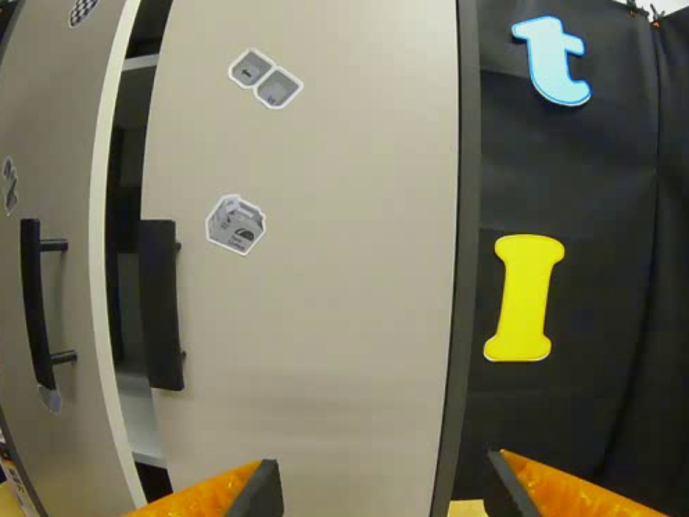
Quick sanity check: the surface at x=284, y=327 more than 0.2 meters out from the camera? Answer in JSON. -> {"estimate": true}
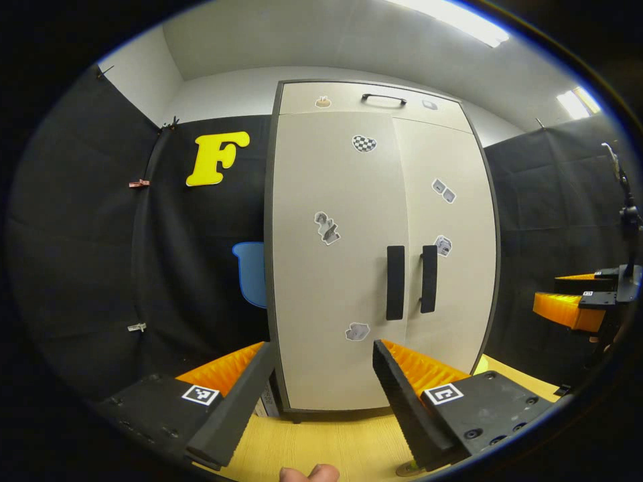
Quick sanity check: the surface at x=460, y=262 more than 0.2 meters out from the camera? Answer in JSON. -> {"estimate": true}
